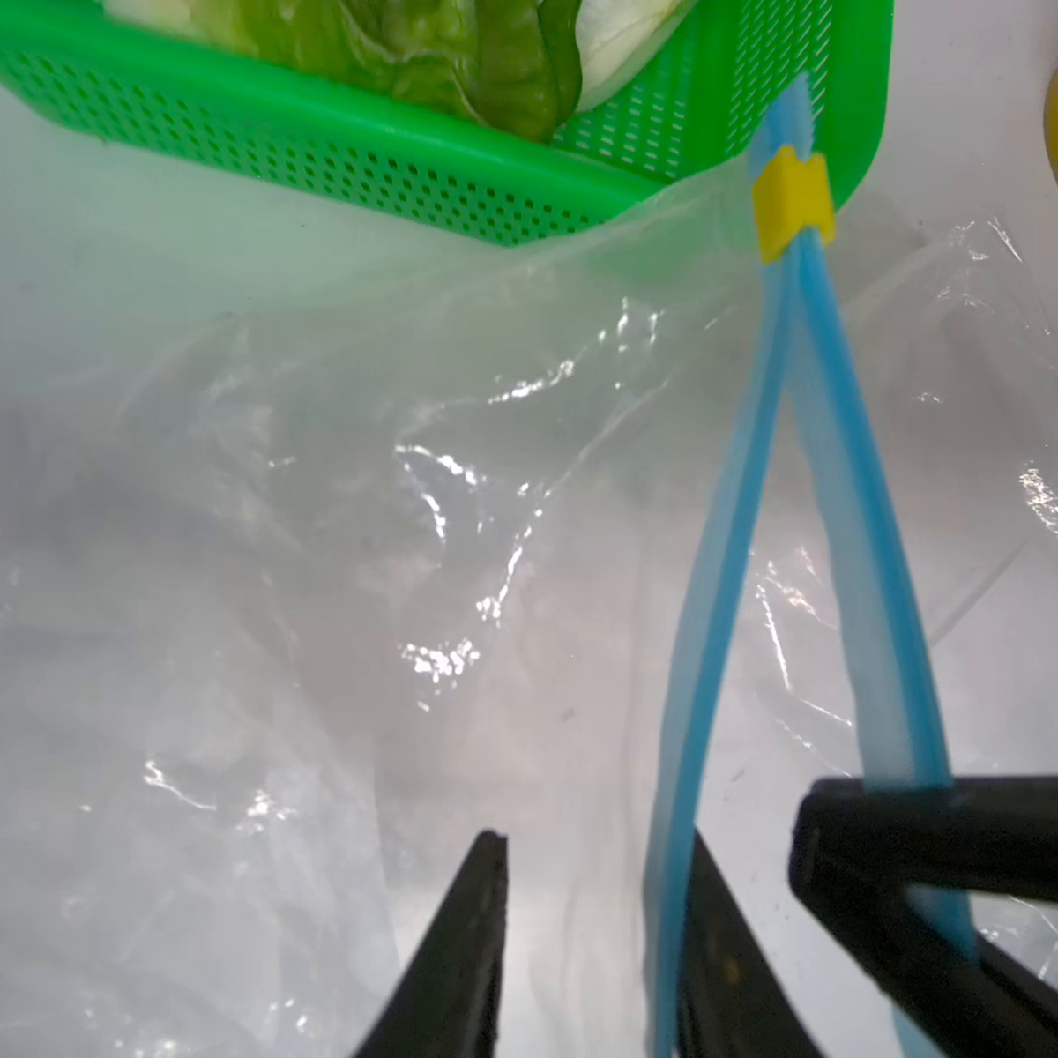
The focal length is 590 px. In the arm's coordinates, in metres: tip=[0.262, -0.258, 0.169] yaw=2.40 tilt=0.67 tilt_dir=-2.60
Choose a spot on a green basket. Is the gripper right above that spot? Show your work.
Green basket: at (544, 189)
Going straight down, the gripper lands at: (497, 713)
Offset right in the picture ≈ 0.005 m
Offset up in the picture ≈ 0.162 m
Picture right, in the arm's axes = (cos(yaw), sin(yaw)) = (cos(2.40), sin(2.40)) = (-0.737, 0.675)
Picture up, in the arm's axes = (-sin(yaw), cos(yaw)) = (-0.675, -0.737)
Move = offset right × picture right + offset up × picture up = 0.005 × (-0.737, 0.675) + 0.162 × (-0.675, -0.737) = (-0.113, -0.116) m
Goal = tip + move = (0.262, -0.258) + (-0.113, -0.116) = (0.149, -0.374) m
Distance to move = √((-0.113)² + (-0.116)²) = 0.162 m
Lined up (within 0.02 m)? 0.162 ≥ 0.02, so no
